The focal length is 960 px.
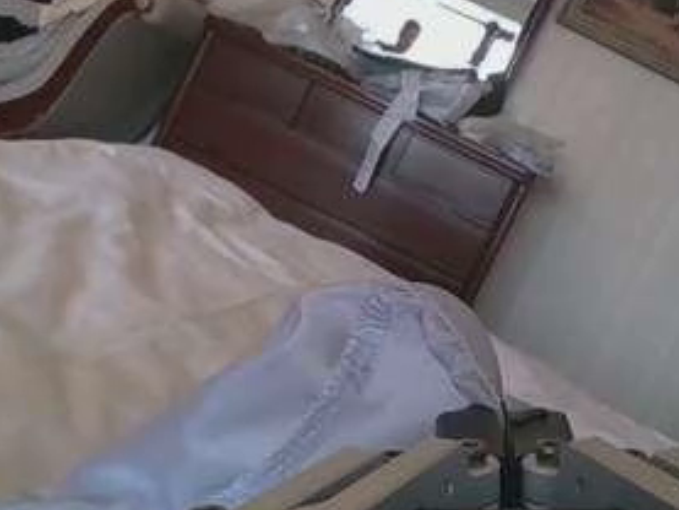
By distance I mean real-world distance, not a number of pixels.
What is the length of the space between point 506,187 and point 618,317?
786 millimetres

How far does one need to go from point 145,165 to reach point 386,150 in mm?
1629

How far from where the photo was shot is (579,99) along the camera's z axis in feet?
11.083

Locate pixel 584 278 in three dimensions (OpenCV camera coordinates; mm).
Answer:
(892, 85, 3423)

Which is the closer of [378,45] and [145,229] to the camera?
[145,229]

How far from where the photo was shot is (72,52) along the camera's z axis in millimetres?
2969

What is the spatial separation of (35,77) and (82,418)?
263.3 cm

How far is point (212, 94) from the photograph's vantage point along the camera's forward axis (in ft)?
10.396

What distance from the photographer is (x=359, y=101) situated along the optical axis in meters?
3.059

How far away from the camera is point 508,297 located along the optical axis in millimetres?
3489

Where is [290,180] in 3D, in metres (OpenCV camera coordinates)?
(-0.152, -0.244, 3.127)

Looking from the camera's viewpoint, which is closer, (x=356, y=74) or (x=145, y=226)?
(x=145, y=226)

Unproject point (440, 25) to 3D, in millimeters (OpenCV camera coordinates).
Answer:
(367, -835, 3434)

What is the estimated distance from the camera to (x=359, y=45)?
10.330ft

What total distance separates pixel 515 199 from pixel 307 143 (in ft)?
2.272

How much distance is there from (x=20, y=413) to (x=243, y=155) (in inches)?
103.28

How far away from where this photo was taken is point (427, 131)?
301.6cm

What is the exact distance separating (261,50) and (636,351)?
1.693 metres

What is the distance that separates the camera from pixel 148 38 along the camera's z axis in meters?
3.090

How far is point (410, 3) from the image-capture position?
345.2 cm
